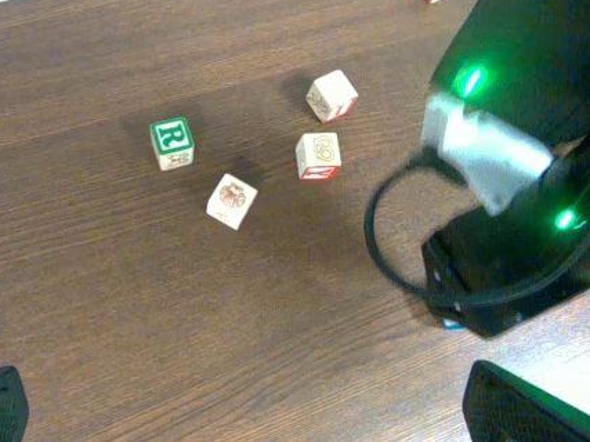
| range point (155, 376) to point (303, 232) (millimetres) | 168 |
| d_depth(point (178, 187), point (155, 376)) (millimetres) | 51 |
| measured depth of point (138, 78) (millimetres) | 402 |
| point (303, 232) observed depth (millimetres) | 393 |
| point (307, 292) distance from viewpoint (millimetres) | 378 |
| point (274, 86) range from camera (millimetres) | 432 |
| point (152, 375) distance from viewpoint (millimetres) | 329 |
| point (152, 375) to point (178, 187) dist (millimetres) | 155 |
